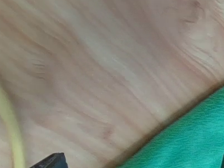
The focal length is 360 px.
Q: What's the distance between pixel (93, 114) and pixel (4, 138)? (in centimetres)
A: About 4.3 centimetres
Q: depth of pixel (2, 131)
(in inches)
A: About 6.3 inches
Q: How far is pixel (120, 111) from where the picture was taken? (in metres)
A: About 0.187 metres
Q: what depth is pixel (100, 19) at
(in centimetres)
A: About 15.6 centimetres
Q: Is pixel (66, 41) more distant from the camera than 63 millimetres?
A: Yes
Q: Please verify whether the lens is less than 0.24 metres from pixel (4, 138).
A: Yes
